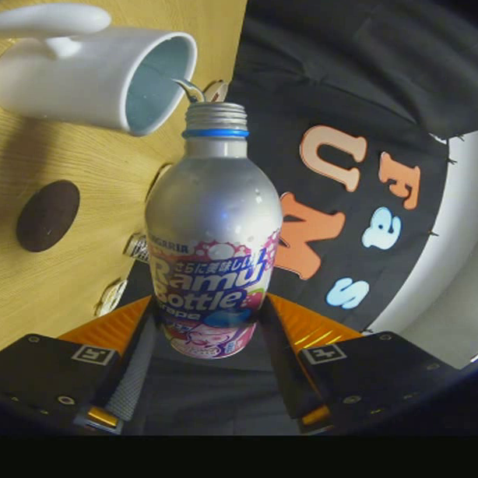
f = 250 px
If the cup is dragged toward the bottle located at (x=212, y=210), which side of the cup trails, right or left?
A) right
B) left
B)
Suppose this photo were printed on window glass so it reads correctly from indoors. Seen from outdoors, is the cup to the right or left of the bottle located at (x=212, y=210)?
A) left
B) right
B)
